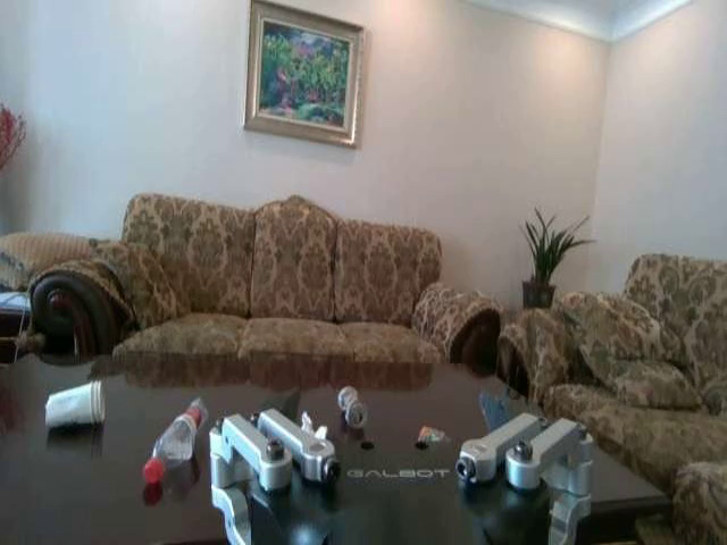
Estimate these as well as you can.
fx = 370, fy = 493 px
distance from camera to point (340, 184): 2.8 m
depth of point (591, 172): 3.3 m
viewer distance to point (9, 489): 0.7 m
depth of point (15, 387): 1.0 m
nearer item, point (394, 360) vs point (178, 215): point (394, 360)
